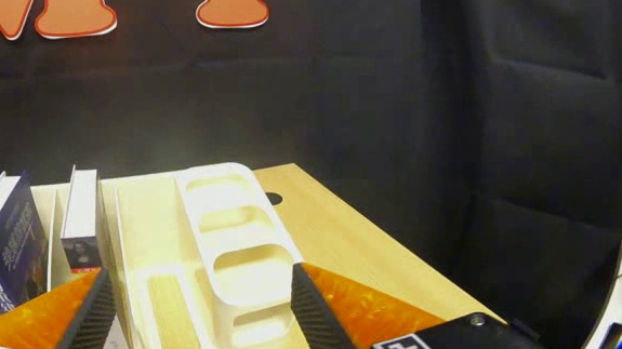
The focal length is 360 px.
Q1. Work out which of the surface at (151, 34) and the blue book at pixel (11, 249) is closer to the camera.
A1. The blue book at pixel (11, 249).

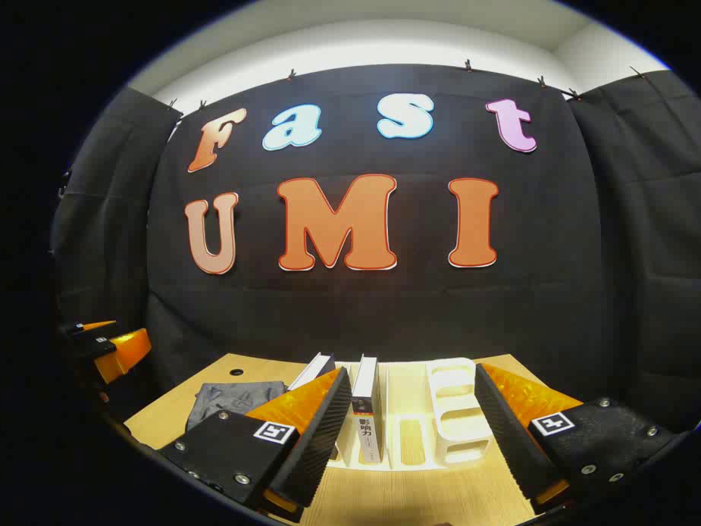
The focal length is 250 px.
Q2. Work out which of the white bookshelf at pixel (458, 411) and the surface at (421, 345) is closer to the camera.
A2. The white bookshelf at pixel (458, 411).

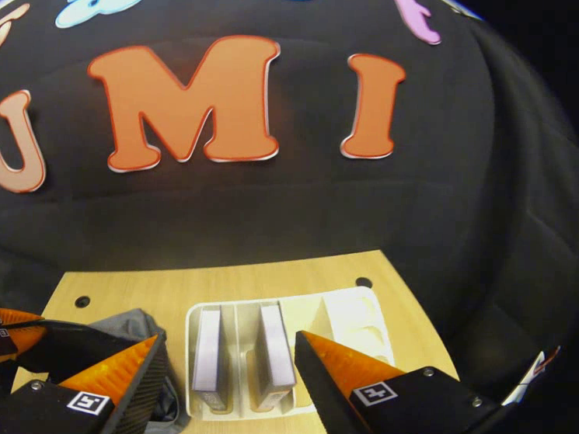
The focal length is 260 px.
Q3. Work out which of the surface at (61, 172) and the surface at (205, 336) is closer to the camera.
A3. The surface at (205, 336).

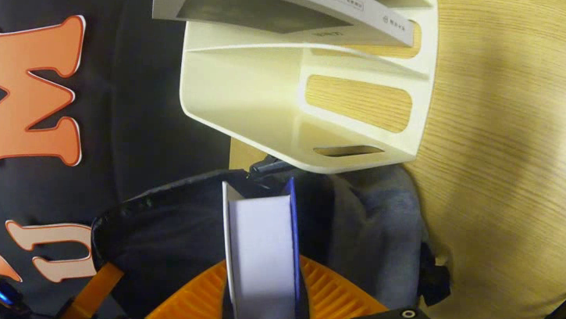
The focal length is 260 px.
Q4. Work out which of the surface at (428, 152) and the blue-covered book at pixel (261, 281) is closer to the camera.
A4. The blue-covered book at pixel (261, 281).

